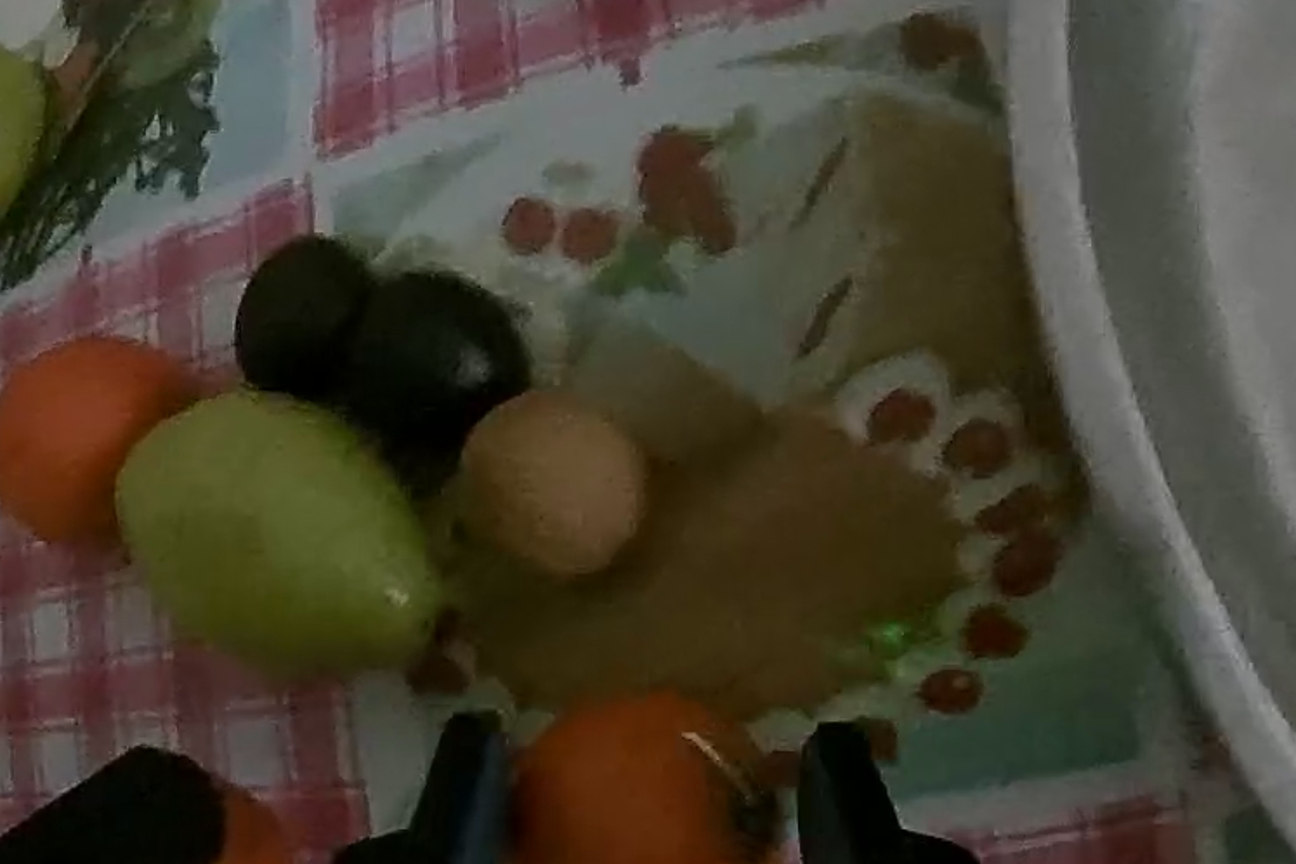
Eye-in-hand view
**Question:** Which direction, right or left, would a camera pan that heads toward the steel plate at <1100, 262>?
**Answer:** Right.

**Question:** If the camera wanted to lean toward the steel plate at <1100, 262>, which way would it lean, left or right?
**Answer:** Right.

